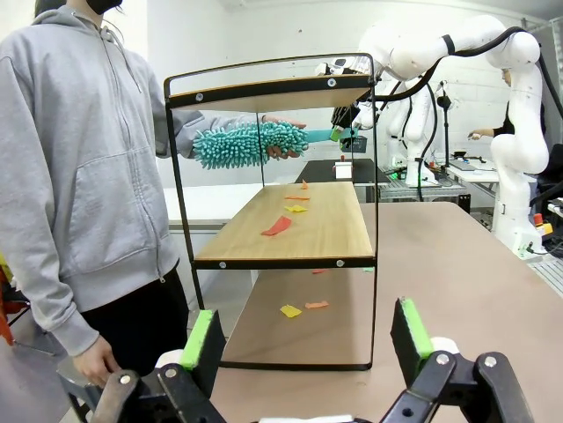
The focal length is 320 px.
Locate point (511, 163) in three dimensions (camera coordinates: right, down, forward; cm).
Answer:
(71.3, -16.5, 80.1)

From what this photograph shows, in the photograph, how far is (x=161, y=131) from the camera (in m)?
0.745

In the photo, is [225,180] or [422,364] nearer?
[422,364]

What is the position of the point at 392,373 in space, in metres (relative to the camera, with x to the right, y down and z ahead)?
(0.139, 0.196, 0.350)

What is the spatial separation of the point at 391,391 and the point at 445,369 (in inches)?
11.85

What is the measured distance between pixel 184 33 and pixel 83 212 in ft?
7.323

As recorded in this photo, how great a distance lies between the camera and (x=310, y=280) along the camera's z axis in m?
0.607

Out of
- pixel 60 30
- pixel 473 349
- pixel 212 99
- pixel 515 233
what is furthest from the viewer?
pixel 515 233

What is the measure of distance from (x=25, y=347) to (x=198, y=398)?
7.841 feet

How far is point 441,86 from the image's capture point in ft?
6.762

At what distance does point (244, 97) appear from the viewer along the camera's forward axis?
0.287 meters

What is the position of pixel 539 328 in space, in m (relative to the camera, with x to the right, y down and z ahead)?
(0.406, 0.176, 0.361)

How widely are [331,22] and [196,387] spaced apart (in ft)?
12.349

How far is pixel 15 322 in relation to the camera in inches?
69.15

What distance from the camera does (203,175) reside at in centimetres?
244.5

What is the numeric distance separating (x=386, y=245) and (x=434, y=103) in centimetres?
168.3

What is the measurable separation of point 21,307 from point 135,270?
1947 mm

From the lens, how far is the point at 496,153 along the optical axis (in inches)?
33.81

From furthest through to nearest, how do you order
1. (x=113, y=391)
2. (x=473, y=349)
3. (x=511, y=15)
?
1. (x=511, y=15)
2. (x=473, y=349)
3. (x=113, y=391)

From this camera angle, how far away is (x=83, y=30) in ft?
1.462

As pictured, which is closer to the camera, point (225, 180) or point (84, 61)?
point (84, 61)

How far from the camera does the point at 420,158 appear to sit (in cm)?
200.6

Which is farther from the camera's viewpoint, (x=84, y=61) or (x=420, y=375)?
(x=84, y=61)
